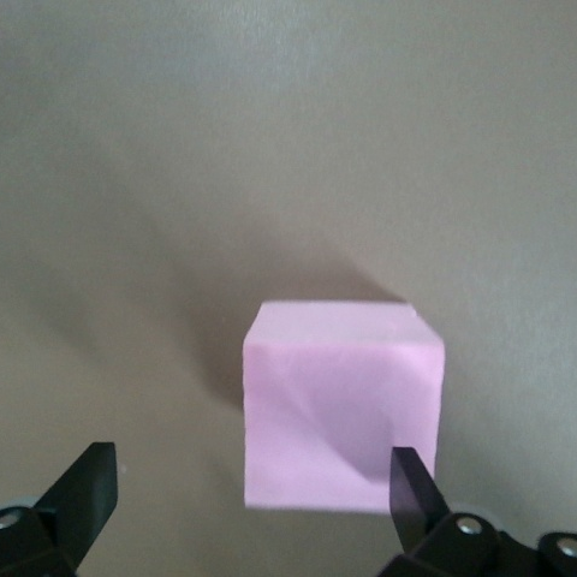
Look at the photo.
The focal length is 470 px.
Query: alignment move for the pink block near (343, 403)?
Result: right by 2.9 cm / up by 2.9 cm
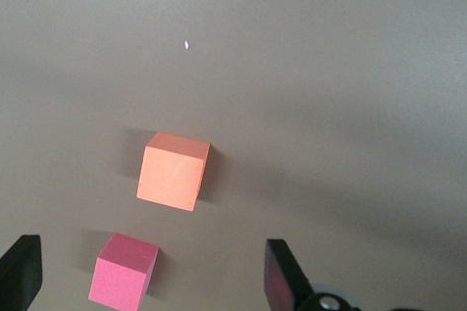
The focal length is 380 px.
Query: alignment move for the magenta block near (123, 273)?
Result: left by 5.3 cm / down by 14.3 cm
